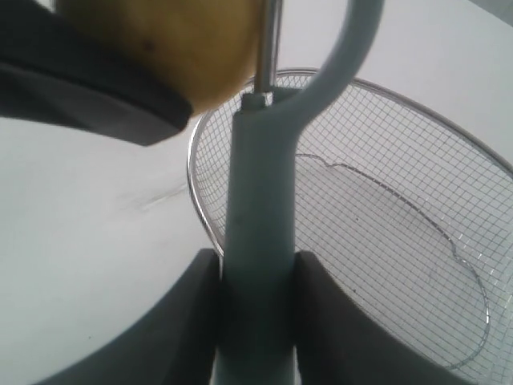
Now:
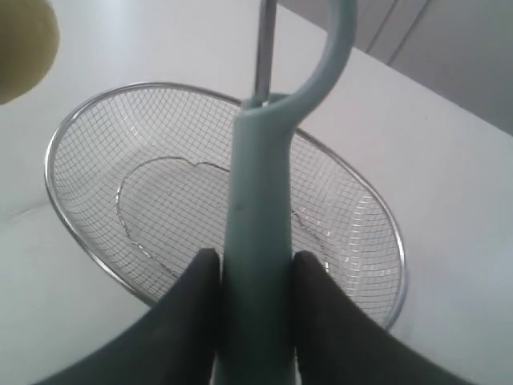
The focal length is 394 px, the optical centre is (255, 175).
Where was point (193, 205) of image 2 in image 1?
[328, 213]
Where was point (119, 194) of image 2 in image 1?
hidden
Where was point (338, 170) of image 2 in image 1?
out of view
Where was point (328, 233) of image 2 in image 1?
[491, 271]
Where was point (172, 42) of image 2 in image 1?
[311, 22]
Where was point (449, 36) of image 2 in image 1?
out of view
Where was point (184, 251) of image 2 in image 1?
hidden
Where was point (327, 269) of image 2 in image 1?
[488, 317]
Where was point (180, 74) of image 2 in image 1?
[318, 59]
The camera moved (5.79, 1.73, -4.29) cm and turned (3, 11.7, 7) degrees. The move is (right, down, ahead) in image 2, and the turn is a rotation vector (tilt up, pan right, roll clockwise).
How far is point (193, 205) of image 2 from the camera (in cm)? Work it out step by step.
Match in image 1: (328, 213)
Lens distortion: small
Without the rotation = (328, 213) rotated by (-3, -11.7, -7) degrees = (252, 229)
Shift in x = 252 - 193 = 59 px
Pixels from centre = 252 - 255 = -3 px
Depth = (focal length * move right - pixels from centre * move ahead) / shift = (394 * 5.79 - (-3) * (-4.29)) / 59 = (2281.26 - 12.87) / 59 = 2268.39 / 59 = 38.4 cm
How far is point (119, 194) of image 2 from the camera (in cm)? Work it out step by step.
Match in image 1: hidden, so can't triangulate
Depth ≈ 36.9 cm
